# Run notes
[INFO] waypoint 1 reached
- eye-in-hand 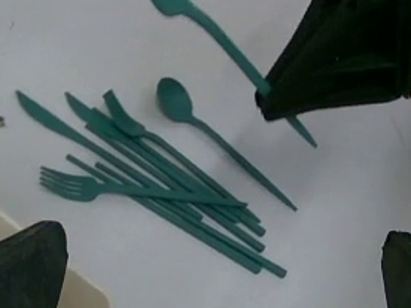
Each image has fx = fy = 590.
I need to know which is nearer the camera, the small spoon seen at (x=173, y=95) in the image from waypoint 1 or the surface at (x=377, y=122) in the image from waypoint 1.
small spoon seen at (x=173, y=95) in the image from waypoint 1

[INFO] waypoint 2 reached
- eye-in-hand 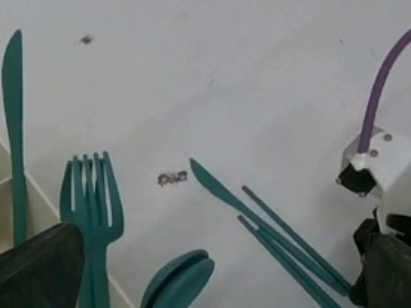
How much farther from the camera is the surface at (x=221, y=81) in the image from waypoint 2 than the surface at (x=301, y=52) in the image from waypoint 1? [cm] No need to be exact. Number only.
28

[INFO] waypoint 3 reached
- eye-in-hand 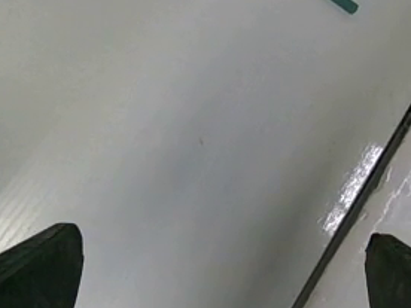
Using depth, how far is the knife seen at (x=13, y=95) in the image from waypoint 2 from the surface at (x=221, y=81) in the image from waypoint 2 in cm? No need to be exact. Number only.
32

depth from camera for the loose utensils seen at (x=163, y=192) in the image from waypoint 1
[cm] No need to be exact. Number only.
50

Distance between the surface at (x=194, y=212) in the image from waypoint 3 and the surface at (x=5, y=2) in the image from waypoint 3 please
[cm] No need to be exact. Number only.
17

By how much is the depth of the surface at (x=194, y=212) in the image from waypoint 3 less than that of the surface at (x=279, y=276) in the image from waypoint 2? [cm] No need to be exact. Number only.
15

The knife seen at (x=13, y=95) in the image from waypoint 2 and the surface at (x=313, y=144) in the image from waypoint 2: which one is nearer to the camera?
knife seen at (x=13, y=95) in the image from waypoint 2

